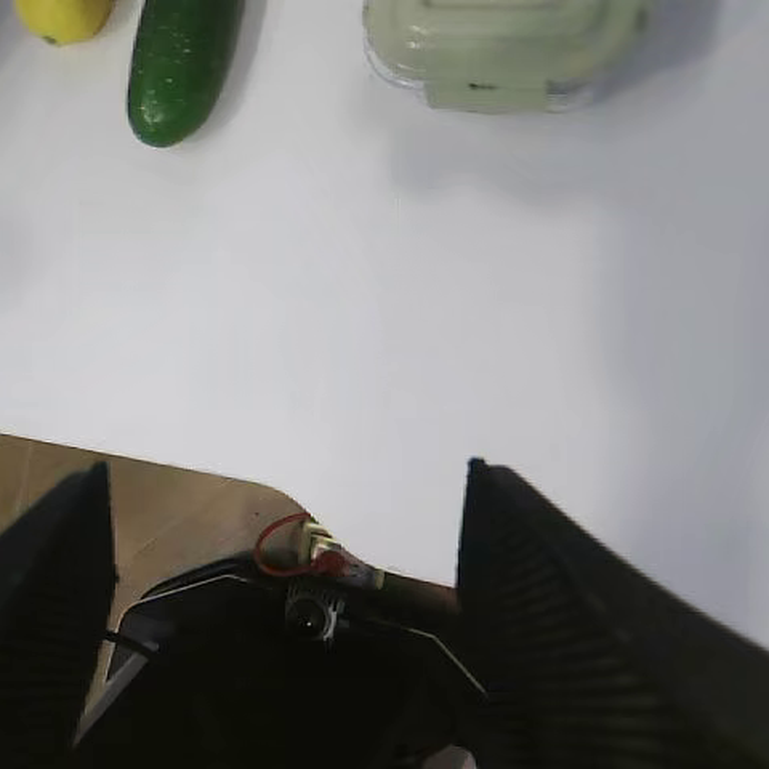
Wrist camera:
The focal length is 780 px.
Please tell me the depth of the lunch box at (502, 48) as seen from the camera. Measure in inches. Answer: 11.2 inches.
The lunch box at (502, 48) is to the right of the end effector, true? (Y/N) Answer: Y
